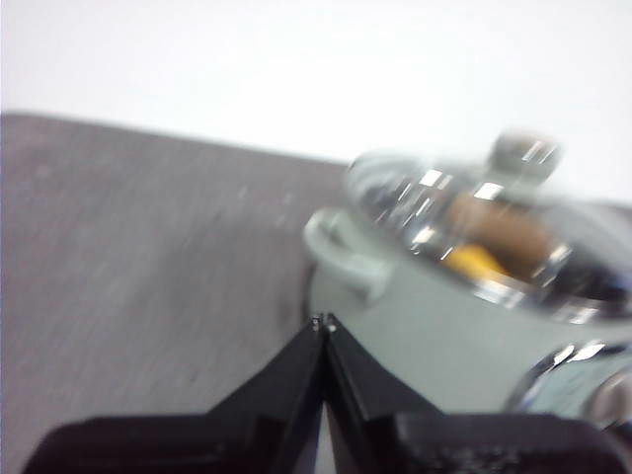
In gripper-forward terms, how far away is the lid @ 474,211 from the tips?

28.4 cm

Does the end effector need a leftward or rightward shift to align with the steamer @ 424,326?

right

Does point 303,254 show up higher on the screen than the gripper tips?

yes

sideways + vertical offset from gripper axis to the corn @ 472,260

13.1 cm right, 8.5 cm down

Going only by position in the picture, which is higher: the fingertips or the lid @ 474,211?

the lid @ 474,211

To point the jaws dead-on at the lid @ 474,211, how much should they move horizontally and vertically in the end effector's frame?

14.0 cm right, 5.2 cm down

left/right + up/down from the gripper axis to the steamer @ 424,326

6.0 cm right, 7.1 cm down

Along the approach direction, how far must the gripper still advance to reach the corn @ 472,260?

24.7 cm

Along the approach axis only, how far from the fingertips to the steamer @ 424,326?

11.6 cm

